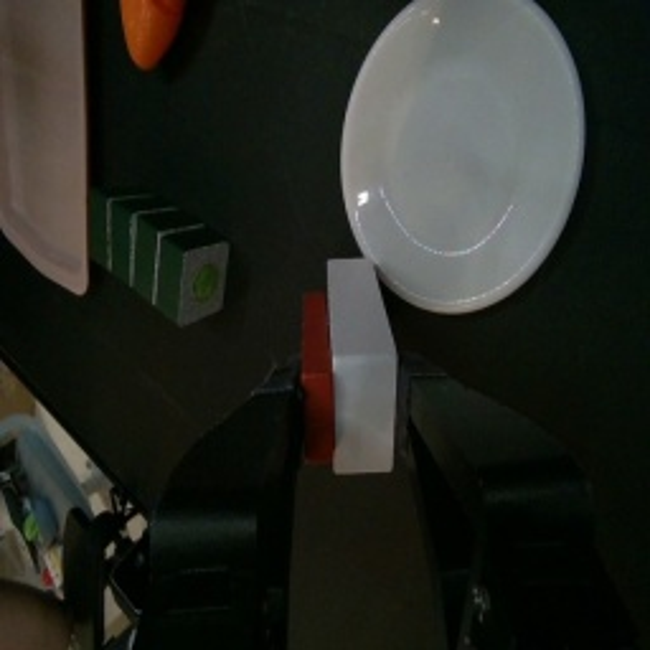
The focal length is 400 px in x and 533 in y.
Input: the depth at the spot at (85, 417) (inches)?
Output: 14.7 in
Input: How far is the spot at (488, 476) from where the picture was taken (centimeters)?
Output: 7.3 cm
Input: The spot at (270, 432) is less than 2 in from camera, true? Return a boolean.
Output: false
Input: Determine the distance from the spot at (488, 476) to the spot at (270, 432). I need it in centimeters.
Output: 4.7 cm
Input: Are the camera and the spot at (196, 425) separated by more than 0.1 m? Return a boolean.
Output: true
